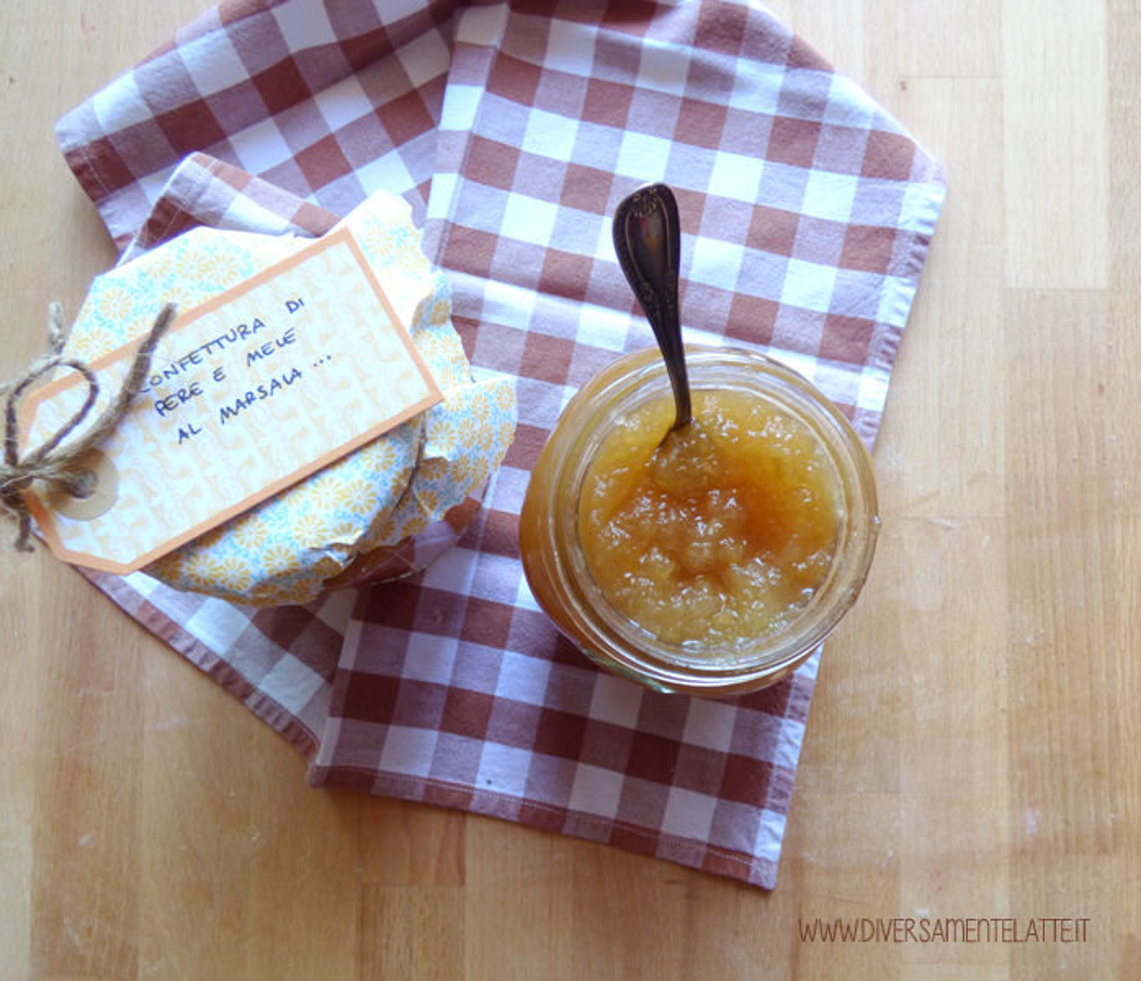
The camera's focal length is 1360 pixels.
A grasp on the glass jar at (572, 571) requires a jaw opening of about 8.4 cm.
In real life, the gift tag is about 9.0 cm long.
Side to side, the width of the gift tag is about 4.3 cm.
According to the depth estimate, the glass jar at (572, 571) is 31.5 cm from the camera.
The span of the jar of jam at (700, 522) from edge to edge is 8.4 cm.
